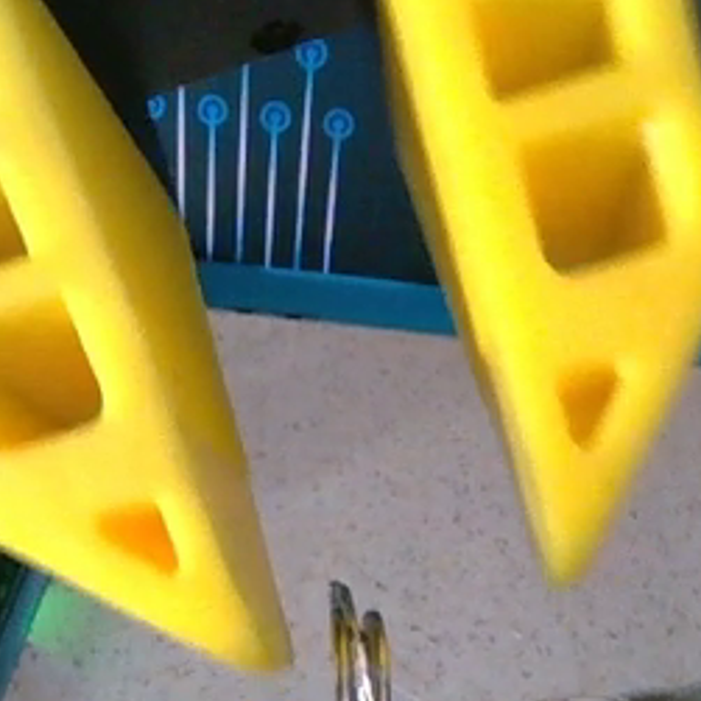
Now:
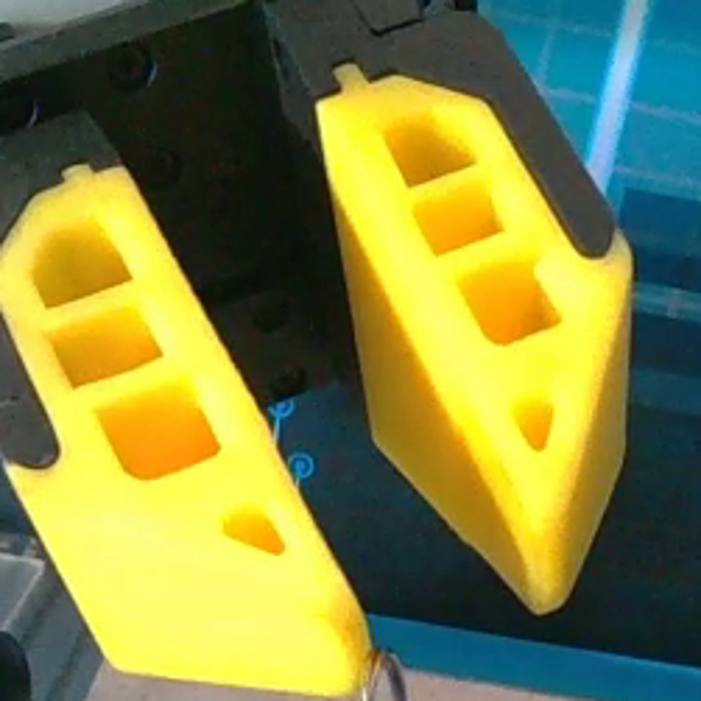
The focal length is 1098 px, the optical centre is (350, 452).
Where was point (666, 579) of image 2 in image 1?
out of view
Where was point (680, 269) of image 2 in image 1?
out of view
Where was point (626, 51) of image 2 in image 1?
out of view
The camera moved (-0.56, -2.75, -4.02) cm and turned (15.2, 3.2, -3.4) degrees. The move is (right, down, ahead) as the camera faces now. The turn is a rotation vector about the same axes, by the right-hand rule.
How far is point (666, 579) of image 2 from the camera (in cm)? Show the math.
Match in image 1: out of view, so can't triangulate
Depth by eye ≈ 72.1 cm
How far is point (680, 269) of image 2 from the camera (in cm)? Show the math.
Match in image 1: out of view, so can't triangulate
Depth by eye ≈ 64.5 cm
